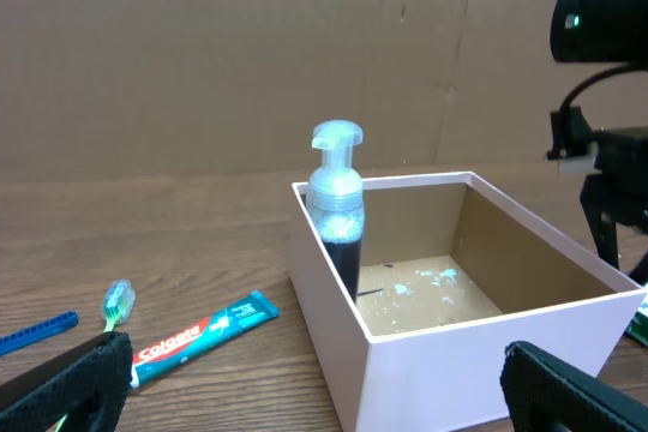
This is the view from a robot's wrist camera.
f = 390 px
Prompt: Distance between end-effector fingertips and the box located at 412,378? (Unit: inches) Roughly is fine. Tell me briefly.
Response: Around 6 in to the box located at 412,378.

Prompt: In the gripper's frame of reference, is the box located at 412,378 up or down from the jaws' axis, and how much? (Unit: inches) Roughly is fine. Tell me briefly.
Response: It's 4 in down.

